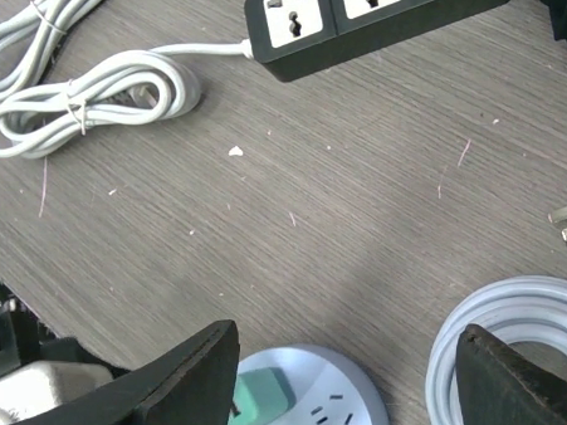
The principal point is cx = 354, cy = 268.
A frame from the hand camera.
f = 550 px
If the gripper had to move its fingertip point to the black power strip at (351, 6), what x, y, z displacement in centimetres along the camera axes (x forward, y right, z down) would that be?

(16.5, 0.1, -17.0)

